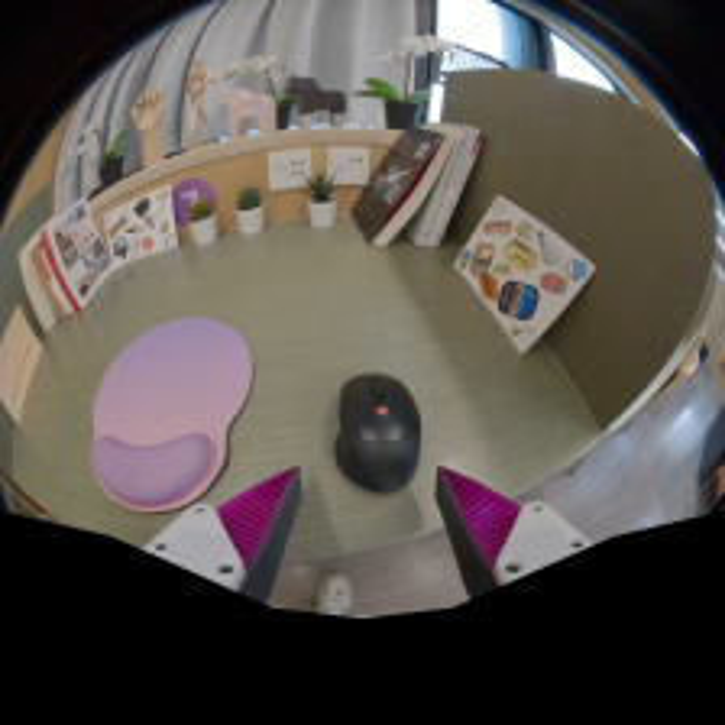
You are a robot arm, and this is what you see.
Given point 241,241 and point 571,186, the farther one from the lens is point 241,241.
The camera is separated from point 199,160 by 15.2 inches.
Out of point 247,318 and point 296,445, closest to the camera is point 296,445.
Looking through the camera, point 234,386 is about 10.2 inches away.
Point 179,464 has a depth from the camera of 7.3 inches.
